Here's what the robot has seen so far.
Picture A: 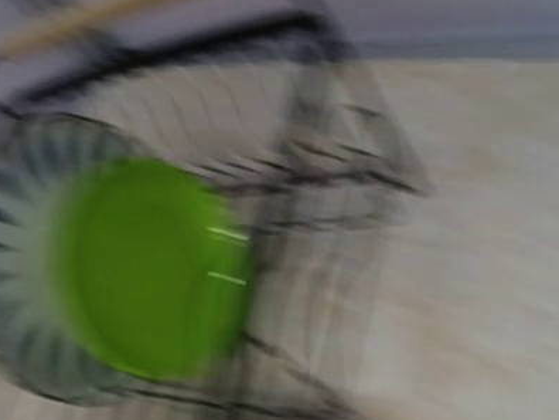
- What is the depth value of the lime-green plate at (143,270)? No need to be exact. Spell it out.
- forty-eight centimetres
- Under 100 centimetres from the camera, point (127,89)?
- yes
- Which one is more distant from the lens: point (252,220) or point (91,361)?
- point (252,220)
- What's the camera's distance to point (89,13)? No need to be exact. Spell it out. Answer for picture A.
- forty-seven centimetres
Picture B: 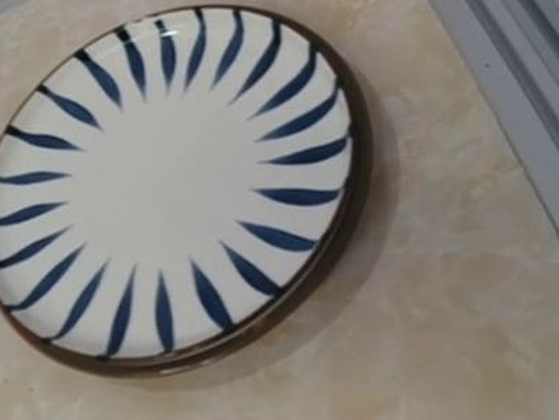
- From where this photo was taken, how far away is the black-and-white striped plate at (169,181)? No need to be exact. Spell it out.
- thirty-six centimetres
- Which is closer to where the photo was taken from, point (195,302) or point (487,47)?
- point (195,302)
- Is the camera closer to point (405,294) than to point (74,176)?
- yes
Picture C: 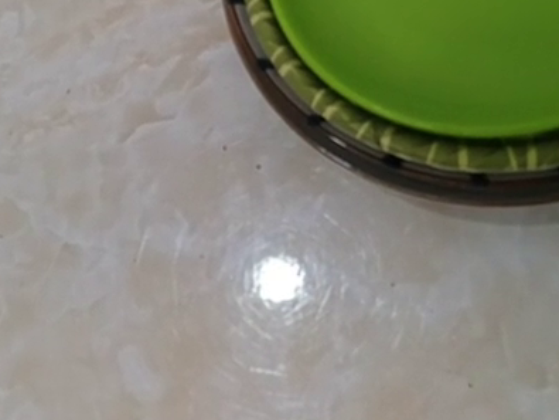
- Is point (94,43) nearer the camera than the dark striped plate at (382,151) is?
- no
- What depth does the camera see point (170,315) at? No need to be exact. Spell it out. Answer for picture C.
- twenty-eight centimetres
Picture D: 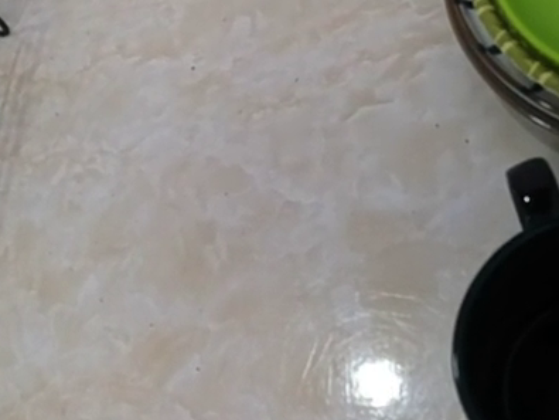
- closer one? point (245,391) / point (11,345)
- point (245,391)
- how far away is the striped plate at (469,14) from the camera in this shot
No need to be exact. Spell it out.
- thirty-three centimetres
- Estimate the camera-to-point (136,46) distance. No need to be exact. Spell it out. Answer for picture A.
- eighty-six centimetres
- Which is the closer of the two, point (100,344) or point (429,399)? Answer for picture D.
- point (429,399)
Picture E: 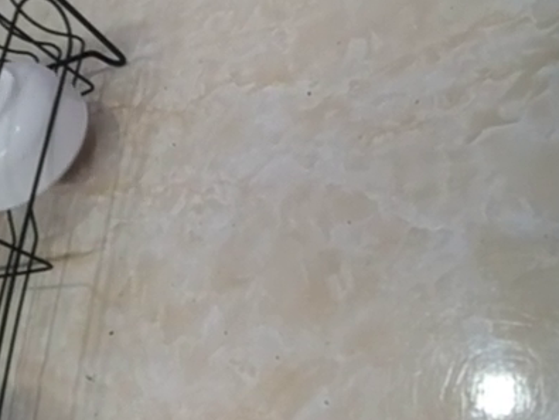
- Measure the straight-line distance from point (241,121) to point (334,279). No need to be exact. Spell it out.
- thirteen centimetres
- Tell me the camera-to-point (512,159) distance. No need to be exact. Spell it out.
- thirty-four centimetres
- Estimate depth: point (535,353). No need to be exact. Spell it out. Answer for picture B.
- twenty-nine centimetres
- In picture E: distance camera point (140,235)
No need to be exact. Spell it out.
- forty-five centimetres
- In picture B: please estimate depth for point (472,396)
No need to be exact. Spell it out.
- twenty-nine centimetres
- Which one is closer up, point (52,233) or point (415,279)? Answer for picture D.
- point (415,279)
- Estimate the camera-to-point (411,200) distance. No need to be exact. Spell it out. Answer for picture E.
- thirty-six centimetres
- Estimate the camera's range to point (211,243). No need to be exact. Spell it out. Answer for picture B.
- thirty-three centimetres
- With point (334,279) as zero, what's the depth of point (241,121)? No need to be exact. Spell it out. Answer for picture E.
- eight centimetres
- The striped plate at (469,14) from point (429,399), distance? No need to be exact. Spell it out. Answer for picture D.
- seventeen centimetres
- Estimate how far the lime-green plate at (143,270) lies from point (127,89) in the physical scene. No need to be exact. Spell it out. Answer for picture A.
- forty centimetres
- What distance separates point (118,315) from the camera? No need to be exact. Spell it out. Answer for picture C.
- twenty-nine centimetres
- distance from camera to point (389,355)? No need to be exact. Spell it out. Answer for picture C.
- twenty-six centimetres
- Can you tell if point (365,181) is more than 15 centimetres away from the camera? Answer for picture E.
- yes
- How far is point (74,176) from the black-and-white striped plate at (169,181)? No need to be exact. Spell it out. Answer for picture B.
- six centimetres
